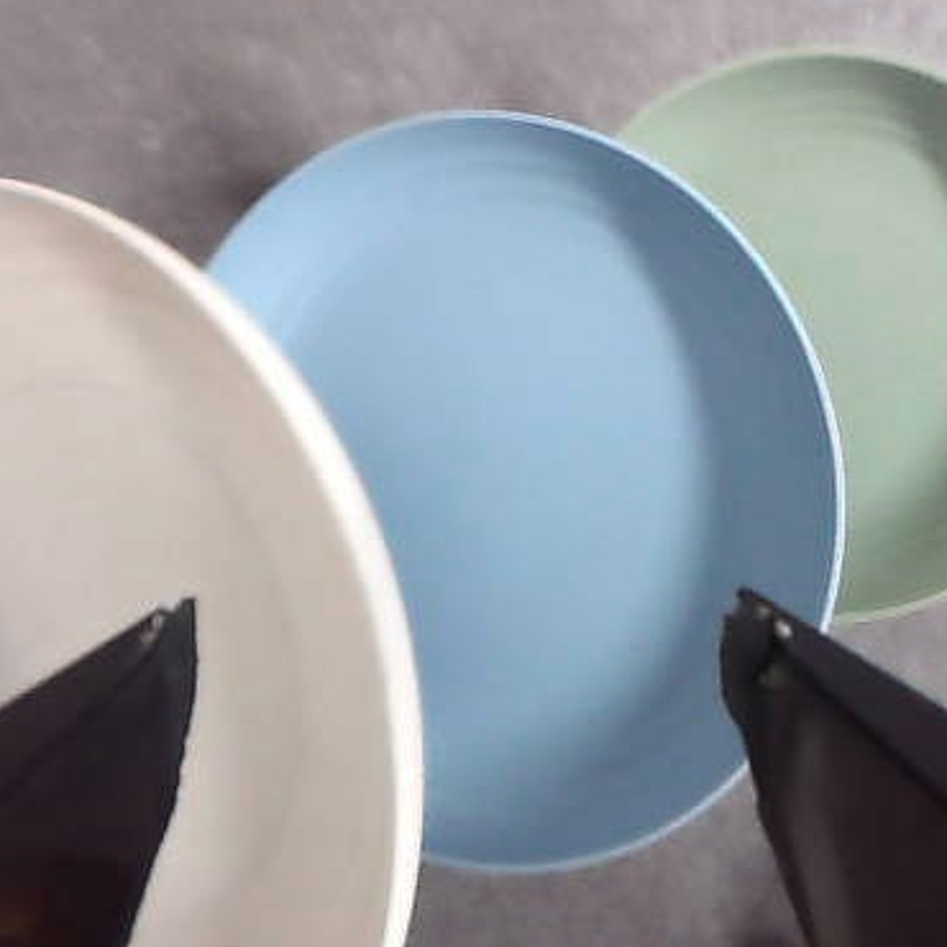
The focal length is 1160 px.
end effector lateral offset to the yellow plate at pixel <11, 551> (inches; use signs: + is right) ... -4.1
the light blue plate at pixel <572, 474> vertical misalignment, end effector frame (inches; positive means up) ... -2.5
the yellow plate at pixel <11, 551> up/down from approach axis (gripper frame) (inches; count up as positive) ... -2.1
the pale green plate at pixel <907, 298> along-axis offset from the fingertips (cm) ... 29.2
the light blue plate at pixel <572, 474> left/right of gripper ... right
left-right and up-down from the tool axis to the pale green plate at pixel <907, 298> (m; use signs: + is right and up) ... (0.155, -0.039)
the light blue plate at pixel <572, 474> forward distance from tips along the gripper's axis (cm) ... 19.1
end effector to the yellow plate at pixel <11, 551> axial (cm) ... 13.1
